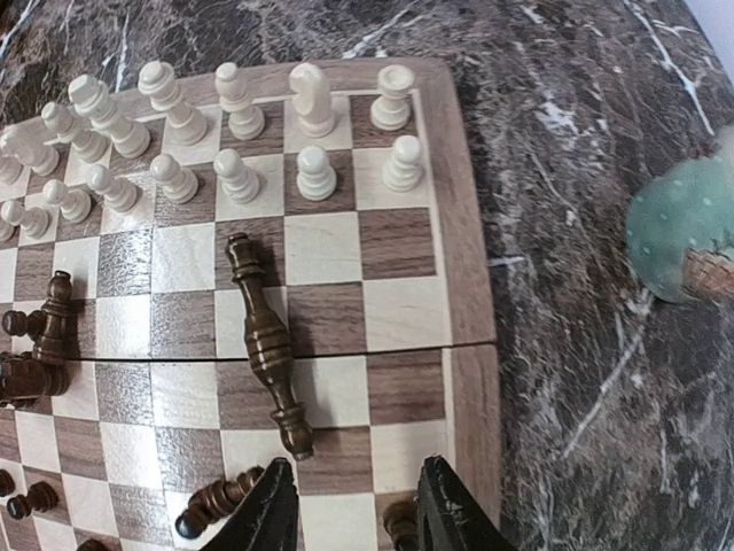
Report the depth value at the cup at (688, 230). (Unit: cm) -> 13.5 cm from the camera.
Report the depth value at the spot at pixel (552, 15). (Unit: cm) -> 21.9 cm from the camera.
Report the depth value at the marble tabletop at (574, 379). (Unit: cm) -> 17.7 cm from the camera.
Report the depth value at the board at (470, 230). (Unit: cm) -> 16.3 cm from the camera.
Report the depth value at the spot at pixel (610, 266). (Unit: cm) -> 18.8 cm from the camera.
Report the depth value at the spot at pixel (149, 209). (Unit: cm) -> 16.2 cm from the camera.
